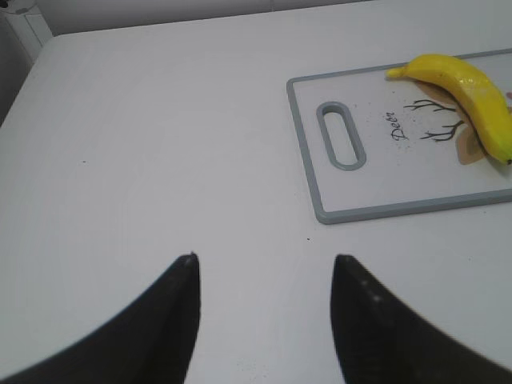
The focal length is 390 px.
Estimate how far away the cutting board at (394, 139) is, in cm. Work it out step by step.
Real size ≈ 19.1 cm
Opposite edges: (301, 152), (473, 129)
Size in the image = √((473 − 301)² + (152 − 129)²) = 174 px
Depth = focal length × real size / size in the image = 390 × 19.1 / 174 = 42.8 cm
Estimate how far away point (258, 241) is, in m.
0.385
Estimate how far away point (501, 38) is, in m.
0.545
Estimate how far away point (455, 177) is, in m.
0.403
